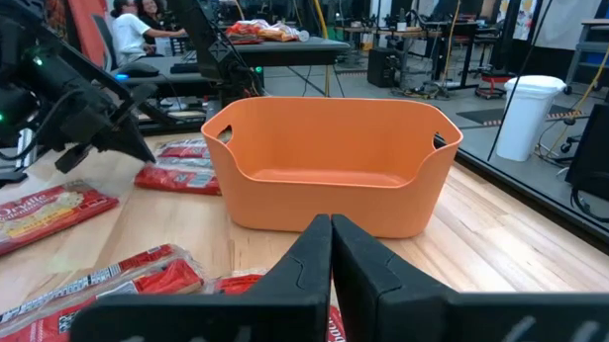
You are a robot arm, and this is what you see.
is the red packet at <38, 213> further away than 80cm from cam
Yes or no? no
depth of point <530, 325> 3.6cm
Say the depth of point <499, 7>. 346.8cm
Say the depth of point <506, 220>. 39.7cm
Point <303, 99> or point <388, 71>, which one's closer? point <303, 99>
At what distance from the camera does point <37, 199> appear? 42.4cm
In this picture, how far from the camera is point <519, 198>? 43.5cm
